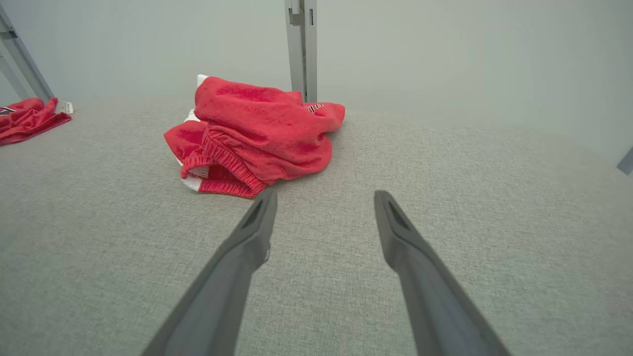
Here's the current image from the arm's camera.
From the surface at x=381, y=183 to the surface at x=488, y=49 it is 0.57 m.
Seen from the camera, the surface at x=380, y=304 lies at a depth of 0.16 m.
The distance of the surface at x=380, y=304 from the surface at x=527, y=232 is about 0.15 m.
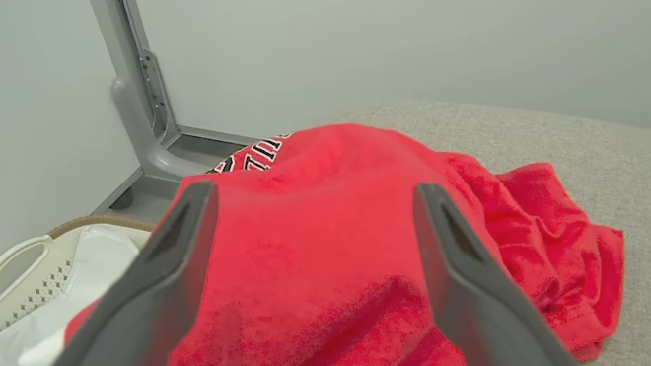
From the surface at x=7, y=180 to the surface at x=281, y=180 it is 0.56 m.
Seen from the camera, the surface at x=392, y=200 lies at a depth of 0.16 m.
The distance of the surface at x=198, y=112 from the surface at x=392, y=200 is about 0.78 m.
